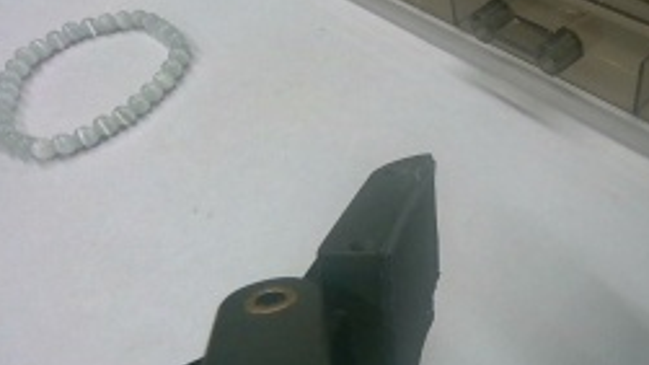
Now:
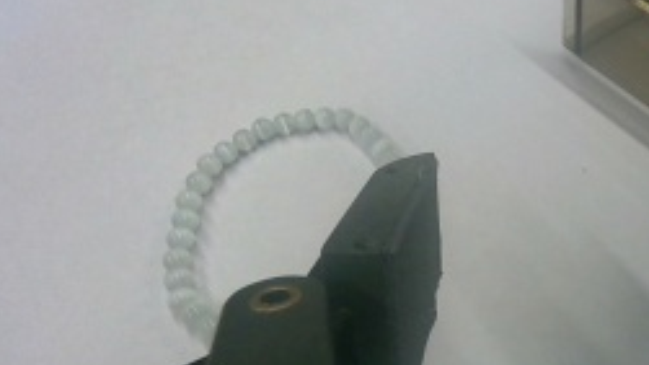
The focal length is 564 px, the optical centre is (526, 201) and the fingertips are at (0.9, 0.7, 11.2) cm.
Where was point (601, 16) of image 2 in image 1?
out of view
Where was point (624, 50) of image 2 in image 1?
out of view
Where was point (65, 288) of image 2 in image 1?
out of view
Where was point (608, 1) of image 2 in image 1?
out of view
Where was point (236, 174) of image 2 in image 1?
[51, 64]
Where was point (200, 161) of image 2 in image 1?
[17, 51]
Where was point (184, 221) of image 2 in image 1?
[5, 89]
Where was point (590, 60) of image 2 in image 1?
out of view
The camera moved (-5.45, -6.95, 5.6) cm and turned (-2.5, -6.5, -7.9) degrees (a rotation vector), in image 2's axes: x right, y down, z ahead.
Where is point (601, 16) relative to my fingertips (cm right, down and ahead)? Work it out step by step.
In image 1: out of view, so can't triangulate
Depth by eye ≈ 14.8 cm
Right of the camera = (x − centre x) × depth ÷ focal length = (601 − 526) × 14.8 ÷ 564 = 2.0 cm
Down from the camera = (y − centre y) × depth ÷ focal length = (16 − 201) × 14.8 ÷ 564 = -4.9 cm
From the fingertips = (right, down, depth) − fingertips = (2.0, -4.9, 14.8) − (0.9, 0.7, 11.2) = (1.1, -5.6, 3.6) cm
Between the fingers? no
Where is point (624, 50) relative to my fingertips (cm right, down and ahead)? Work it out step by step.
In image 1: out of view, so can't triangulate
Depth by eye ≈ 14.9 cm
Right of the camera = (x − centre x) × depth ÷ focal length = (624 − 526) × 14.9 ÷ 564 = 2.6 cm
Down from the camera = (y − centre y) × depth ÷ focal length = (50 − 201) × 14.9 ÷ 564 = -4.0 cm
From the fingertips = (right, down, depth) − fingertips = (2.6, -4.0, 14.9) − (0.9, 0.7, 11.2) = (1.7, -4.7, 3.7) cm
Between the fingers? no
